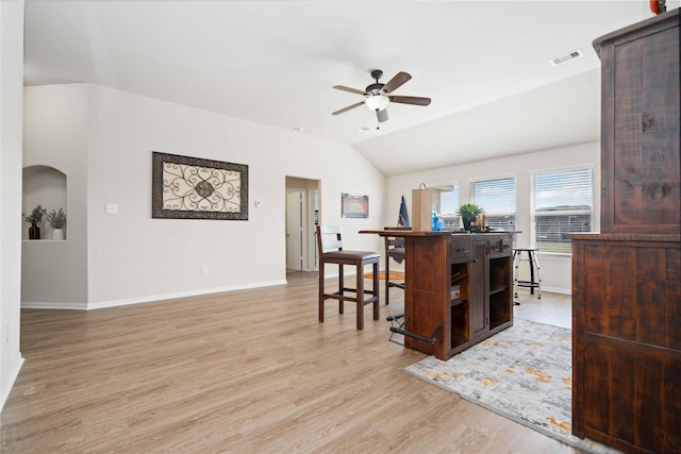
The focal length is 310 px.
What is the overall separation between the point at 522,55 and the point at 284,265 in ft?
14.5

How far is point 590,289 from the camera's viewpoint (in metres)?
1.31

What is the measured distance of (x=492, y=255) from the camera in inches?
105

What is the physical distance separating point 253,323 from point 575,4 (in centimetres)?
392

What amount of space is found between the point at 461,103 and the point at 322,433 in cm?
443

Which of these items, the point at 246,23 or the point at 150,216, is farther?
the point at 150,216

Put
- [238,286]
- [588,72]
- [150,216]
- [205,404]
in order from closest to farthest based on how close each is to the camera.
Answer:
[205,404] → [588,72] → [150,216] → [238,286]

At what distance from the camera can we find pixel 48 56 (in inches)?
125

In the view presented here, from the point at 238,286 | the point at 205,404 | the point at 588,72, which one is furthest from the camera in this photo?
the point at 238,286

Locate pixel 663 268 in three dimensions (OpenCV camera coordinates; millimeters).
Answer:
(1197, 154, 1139)

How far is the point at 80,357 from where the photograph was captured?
2.28 m

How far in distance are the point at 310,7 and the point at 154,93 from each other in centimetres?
270

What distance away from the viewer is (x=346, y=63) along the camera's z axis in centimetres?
327

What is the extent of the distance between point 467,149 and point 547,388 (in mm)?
4580

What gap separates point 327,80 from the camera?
12.0ft

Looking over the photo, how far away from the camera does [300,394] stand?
1.76m

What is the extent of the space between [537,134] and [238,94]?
14.4ft

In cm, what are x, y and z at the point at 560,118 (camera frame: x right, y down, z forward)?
(303, -150, 424)

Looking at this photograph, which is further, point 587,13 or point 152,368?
point 587,13

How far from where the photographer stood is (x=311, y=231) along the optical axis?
708 cm

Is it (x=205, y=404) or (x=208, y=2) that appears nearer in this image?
(x=205, y=404)

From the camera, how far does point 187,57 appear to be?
3180 mm

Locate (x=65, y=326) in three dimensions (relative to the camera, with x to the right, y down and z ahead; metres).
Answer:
(-2.70, 0.98, 3.02)
